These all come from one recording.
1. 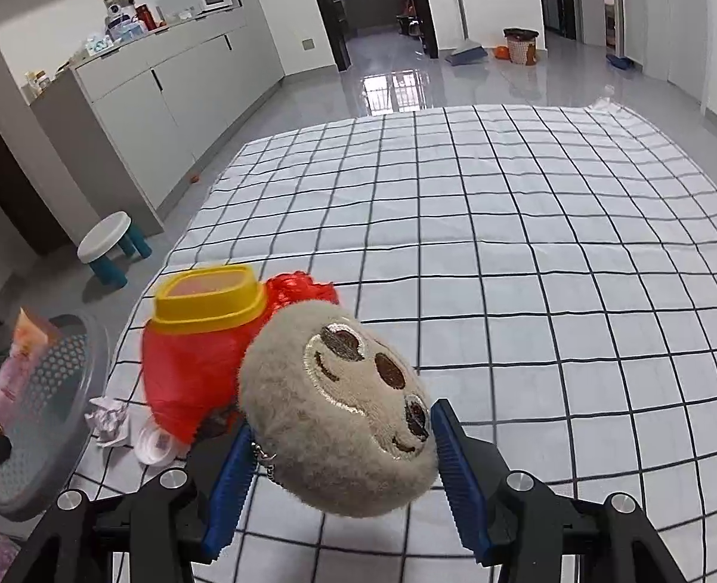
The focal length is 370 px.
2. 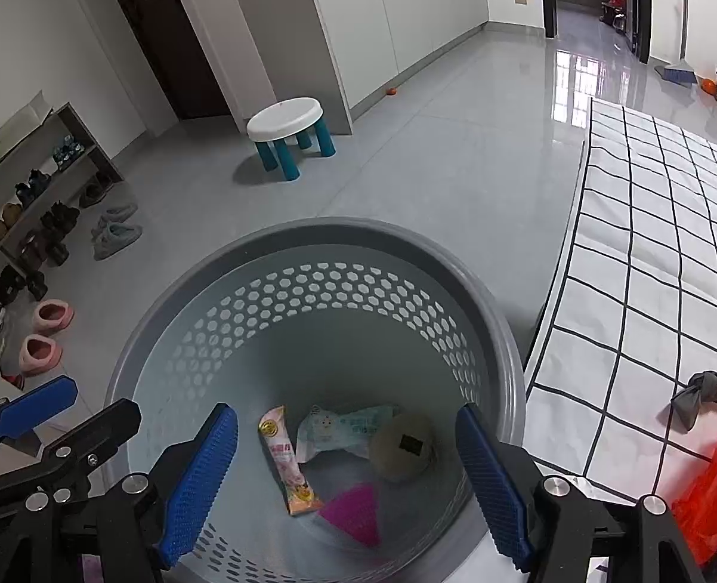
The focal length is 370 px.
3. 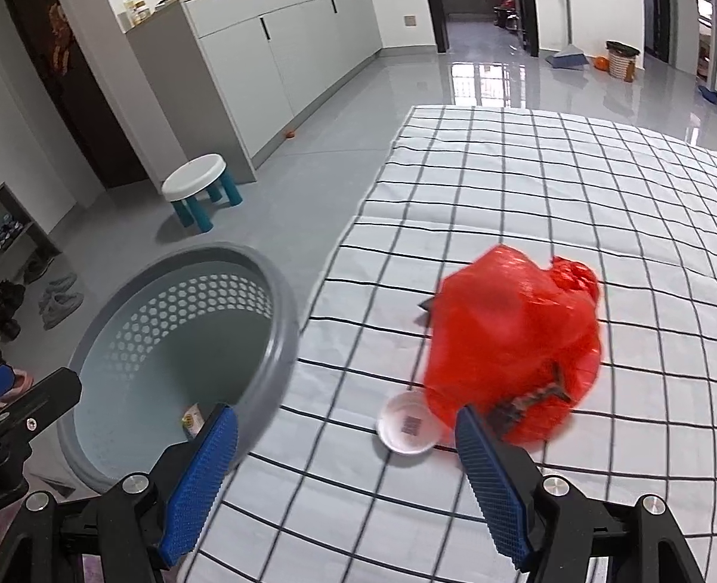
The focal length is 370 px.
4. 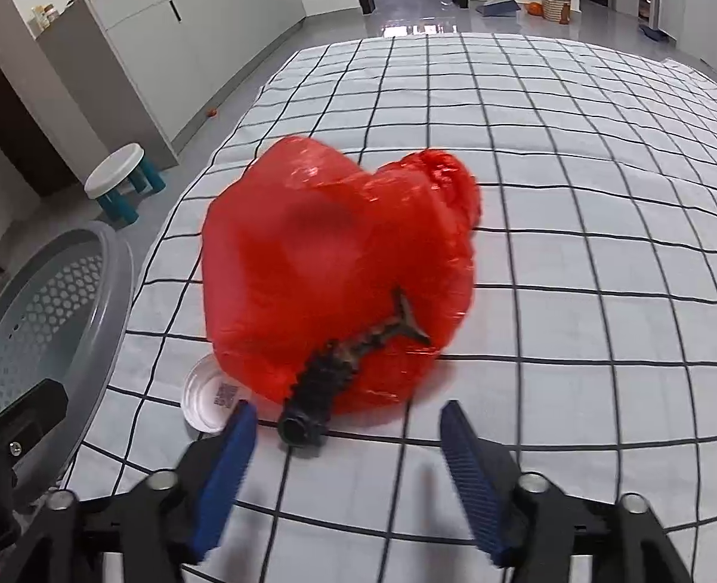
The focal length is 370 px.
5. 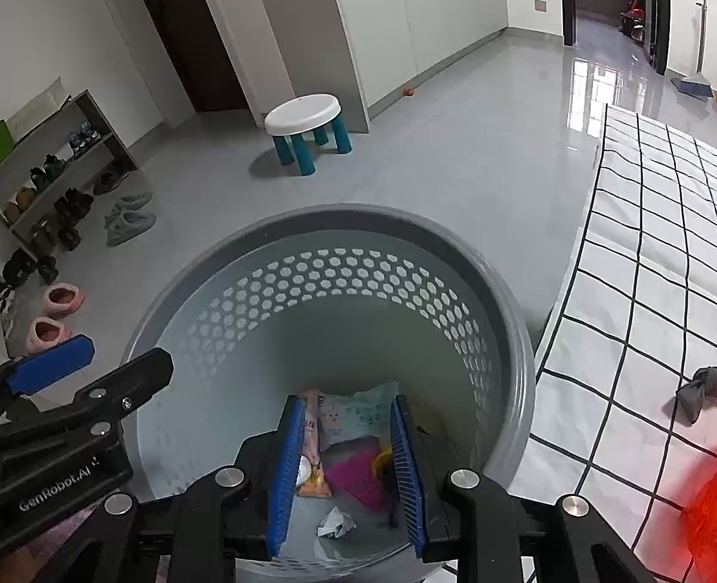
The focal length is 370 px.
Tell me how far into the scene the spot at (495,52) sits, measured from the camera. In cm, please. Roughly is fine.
186cm.
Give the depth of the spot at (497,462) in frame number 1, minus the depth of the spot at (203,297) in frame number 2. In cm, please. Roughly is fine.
-19cm.
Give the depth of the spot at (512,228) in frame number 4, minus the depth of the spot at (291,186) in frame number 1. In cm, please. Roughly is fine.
-24cm.
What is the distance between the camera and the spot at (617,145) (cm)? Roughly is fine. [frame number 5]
30cm.
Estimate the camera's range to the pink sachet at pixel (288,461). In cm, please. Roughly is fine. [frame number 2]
35cm.
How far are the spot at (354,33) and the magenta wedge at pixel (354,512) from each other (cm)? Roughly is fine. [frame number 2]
142cm.
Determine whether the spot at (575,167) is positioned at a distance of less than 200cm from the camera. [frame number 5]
Yes.
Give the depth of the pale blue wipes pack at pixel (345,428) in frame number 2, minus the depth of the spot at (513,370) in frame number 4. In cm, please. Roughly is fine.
24cm.
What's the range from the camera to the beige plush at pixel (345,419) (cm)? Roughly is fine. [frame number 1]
9cm.
